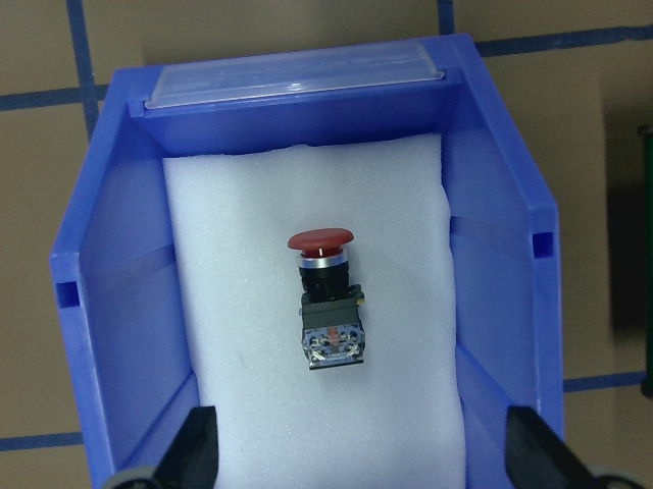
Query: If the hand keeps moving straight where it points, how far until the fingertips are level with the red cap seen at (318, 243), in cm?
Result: 10.7cm
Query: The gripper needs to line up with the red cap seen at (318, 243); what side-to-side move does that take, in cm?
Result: left 1.9cm
